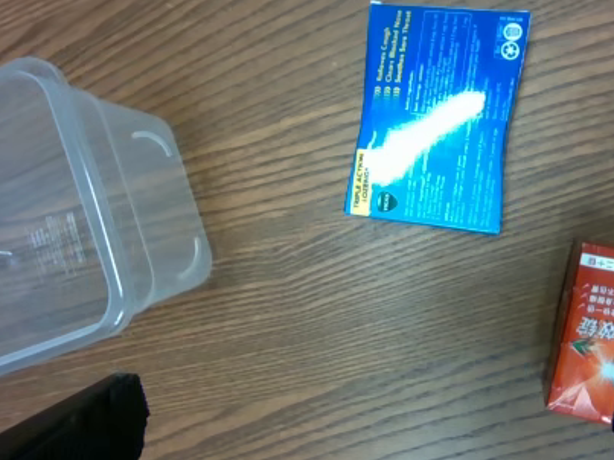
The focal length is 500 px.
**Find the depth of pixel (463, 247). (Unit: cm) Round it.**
approximately 27 cm

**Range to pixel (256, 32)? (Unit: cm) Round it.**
approximately 31 cm

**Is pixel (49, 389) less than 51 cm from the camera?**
yep

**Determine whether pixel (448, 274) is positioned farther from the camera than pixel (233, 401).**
nope

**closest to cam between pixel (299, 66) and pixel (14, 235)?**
pixel (299, 66)

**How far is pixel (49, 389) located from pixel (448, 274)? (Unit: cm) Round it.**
approximately 29 cm

